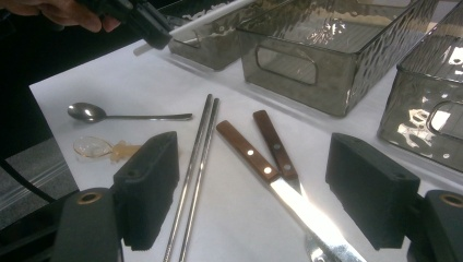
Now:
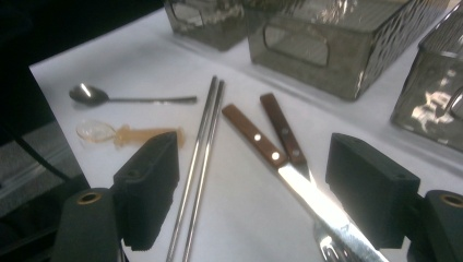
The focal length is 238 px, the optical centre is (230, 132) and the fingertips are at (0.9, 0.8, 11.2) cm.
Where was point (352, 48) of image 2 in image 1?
[338, 68]
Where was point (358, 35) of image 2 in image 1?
[343, 56]
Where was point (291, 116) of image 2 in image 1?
[282, 132]
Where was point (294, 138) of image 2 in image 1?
[286, 153]
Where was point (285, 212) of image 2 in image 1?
[277, 225]
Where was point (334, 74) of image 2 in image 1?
[323, 92]
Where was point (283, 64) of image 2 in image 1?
[275, 83]
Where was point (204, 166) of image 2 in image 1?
[198, 180]
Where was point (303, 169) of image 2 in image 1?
[294, 183]
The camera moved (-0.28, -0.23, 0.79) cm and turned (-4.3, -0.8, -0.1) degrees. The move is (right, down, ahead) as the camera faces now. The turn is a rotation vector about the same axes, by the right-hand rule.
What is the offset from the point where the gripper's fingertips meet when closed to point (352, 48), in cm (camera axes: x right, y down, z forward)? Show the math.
Match in image 1: (338, 68)
Lens distortion: small
Without the rotation = (338, 68) rotated by (4.3, 0.8, 0.1) degrees = (345, 48)
Disparity in x = 345 - 352 = -7 px, too small to triangulate
Estimated depth ≈ 20.8 cm
Right of the camera = (x - centre x) × depth / focal length = (352 - 230) × 20.8 / 238 = 10.7 cm
Down from the camera = (y - centre y) × depth / focal length = (48 - 132) × 20.8 / 238 = -7.3 cm
From the fingertips = (right, down, depth) - fingertips = (10.7, -7.3, 20.8) - (0.9, 0.8, 11.2) = (9.8, -8.1, 9.6) cm
Would the fingertips close on that exact spot? no
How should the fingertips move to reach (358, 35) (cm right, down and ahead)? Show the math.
Match in image 1: (343, 56)
Lens distortion: small
Without the rotation = (343, 56) rotated by (4.3, 0.8, 0.1) degrees = (350, 35)
Disparity in x = 350 - 358 = -8 px, too small to triangulate
Estimated depth ≈ 19.6 cm
Right of the camera ≈ 10.7 cm
Down from the camera ≈ -8.0 cm
From the fingertips = (right, down, depth) - fingertips = (10.7, -8.0, 19.6) - (0.9, 0.8, 11.2) = (9.8, -8.8, 8.4) cm
Would the fingertips close on that exact spot? no
